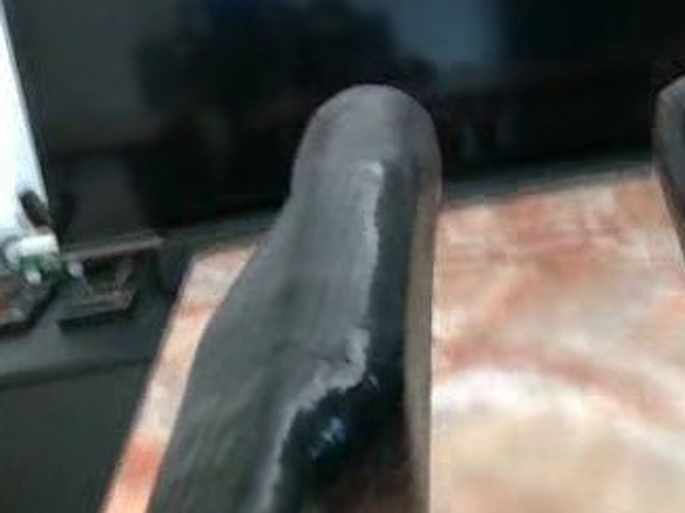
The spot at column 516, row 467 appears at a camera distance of 0.407 meters.
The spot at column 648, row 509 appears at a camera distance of 0.360 meters.
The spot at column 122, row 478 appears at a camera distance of 0.473 meters.
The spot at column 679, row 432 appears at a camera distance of 0.406 meters.
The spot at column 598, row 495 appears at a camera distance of 0.375 meters.
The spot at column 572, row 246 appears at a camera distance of 0.685 meters.
